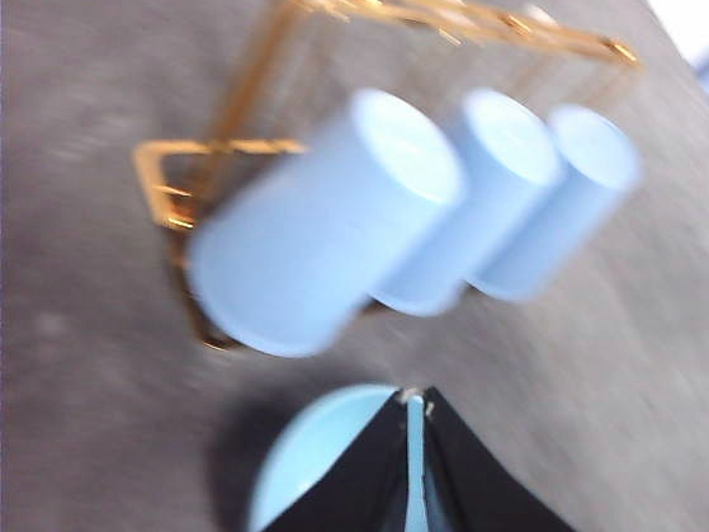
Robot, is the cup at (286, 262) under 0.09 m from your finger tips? no
